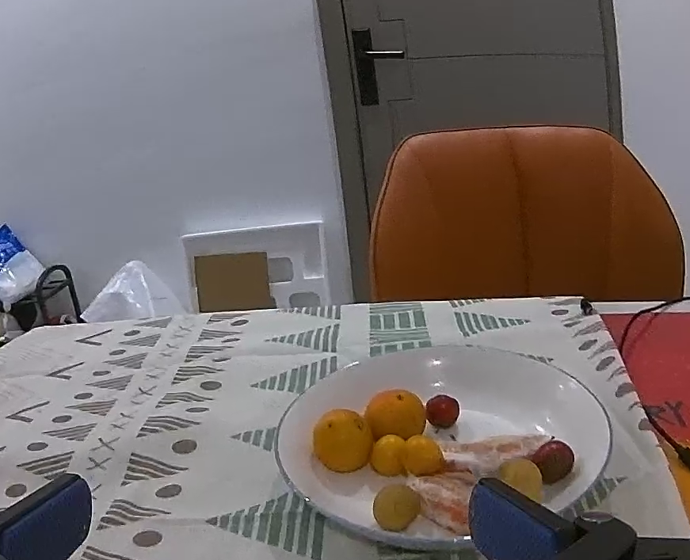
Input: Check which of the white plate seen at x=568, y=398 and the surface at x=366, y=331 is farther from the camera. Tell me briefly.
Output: My answer is the surface at x=366, y=331.
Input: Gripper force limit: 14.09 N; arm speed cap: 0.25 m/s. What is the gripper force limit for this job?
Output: 14.09 N
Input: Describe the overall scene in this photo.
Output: A table with a patterned cloth holds a round dish of assorted fruit, with two gripper fingers at the bottom edge of the view. Beyond the table are a padded chair, a closed door and a pale wall with packaging and bags near it.
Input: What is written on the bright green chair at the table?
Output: The chair isn't green; it is orange-brown, and no writing is visible on it.
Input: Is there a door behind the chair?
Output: Yes, a door stands behind the chair.
